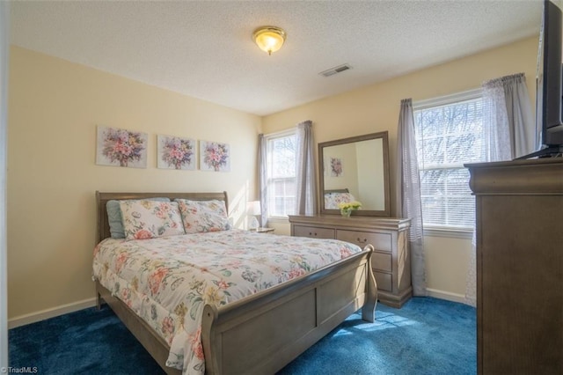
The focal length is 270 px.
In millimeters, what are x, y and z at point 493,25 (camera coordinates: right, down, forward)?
(1846, -1402, 2326)

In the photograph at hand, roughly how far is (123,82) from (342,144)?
9.42 ft

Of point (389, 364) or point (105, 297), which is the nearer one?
point (389, 364)

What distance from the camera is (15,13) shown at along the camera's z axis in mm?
2082

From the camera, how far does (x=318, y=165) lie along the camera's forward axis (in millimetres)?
4051

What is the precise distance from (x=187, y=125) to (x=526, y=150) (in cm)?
385

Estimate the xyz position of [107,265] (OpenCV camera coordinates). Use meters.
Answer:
(-1.58, 0.71, 2.43)

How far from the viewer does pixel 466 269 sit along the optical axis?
2.81 meters

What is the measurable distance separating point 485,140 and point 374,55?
1395mm

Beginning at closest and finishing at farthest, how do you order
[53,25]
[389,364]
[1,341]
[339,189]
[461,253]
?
1. [1,341]
2. [389,364]
3. [53,25]
4. [461,253]
5. [339,189]

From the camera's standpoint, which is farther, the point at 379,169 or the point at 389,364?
the point at 379,169

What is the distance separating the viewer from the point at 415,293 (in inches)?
118

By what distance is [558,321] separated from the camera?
722 millimetres

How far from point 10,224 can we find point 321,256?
2.84m

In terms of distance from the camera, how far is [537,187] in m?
0.77

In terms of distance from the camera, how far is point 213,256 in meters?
1.98

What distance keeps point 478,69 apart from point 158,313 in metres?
3.60

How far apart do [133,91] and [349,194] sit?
304 centimetres

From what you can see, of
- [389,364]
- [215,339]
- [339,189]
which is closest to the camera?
[215,339]

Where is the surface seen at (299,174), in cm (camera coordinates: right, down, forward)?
(28, -20, 411)

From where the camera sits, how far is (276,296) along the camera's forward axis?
1562 millimetres

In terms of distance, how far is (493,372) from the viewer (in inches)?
31.9

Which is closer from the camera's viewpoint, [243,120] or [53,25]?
[53,25]
